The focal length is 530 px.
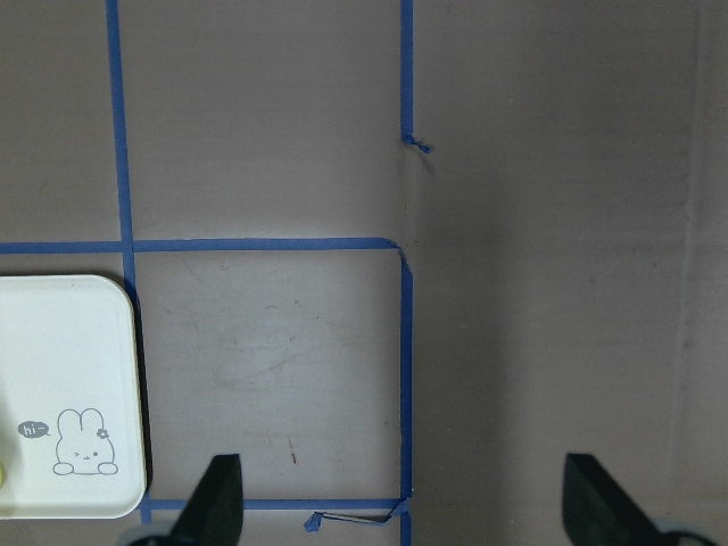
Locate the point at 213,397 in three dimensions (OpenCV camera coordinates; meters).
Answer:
(-0.137, 0.109, 0.472)

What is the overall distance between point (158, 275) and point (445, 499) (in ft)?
1.07

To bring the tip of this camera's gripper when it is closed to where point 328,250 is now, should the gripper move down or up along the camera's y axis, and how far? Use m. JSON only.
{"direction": "up", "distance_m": 0.078}

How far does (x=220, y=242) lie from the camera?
17.85 inches

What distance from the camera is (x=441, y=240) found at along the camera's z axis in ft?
1.48

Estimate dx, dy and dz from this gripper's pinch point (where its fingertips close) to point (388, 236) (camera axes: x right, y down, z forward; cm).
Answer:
(0.6, -9.1, 29.1)

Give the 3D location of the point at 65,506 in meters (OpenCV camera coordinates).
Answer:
(-0.279, 0.214, 0.486)

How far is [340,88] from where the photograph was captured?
0.43 metres

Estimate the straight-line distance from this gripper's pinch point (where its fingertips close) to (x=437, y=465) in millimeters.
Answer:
343

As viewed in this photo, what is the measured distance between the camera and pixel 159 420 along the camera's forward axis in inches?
18.72

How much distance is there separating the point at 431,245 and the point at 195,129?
0.22 m

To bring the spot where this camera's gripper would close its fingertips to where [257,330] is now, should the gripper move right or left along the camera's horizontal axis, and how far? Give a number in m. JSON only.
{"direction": "left", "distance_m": 0.108}

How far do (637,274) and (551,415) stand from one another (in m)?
0.14

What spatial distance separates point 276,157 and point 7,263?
25.4 cm

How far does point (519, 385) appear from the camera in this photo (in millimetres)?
468

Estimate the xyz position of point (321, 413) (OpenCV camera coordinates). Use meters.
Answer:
(-0.041, 0.124, 0.473)

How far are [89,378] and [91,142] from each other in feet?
0.67

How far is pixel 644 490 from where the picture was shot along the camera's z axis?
18.91 inches

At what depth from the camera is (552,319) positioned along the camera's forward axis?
18.10 inches

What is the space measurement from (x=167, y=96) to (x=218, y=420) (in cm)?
28.4

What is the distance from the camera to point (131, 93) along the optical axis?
0.44m

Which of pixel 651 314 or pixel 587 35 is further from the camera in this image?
pixel 651 314

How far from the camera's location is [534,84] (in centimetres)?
43.4
